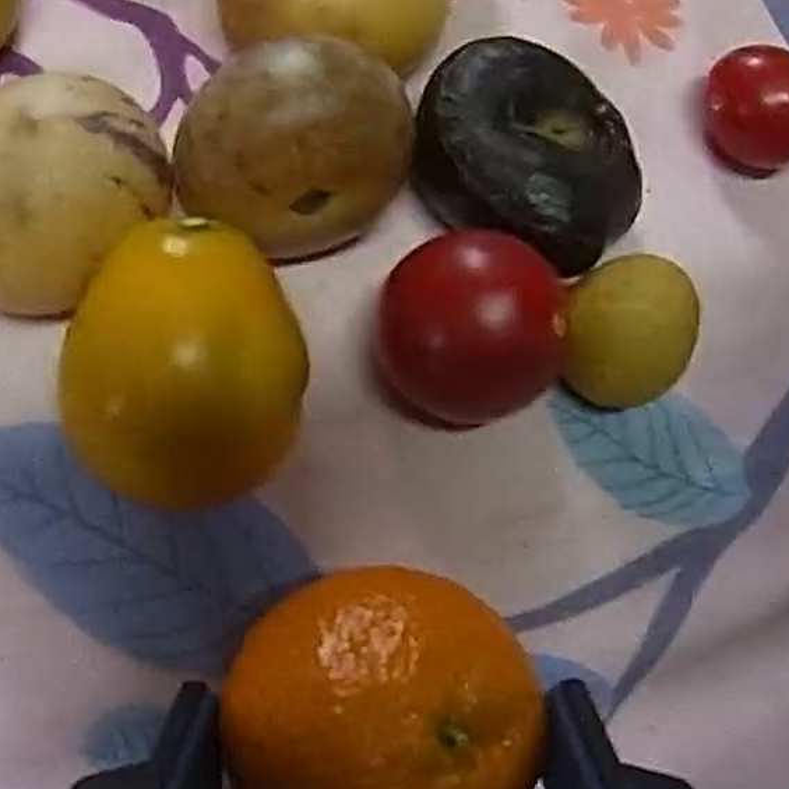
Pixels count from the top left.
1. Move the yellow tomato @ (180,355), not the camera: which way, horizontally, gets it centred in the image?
Right.
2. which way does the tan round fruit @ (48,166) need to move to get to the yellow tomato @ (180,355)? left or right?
Right.
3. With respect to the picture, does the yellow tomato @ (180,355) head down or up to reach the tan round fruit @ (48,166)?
Up.
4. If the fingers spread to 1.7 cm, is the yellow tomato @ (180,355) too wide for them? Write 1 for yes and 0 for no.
1
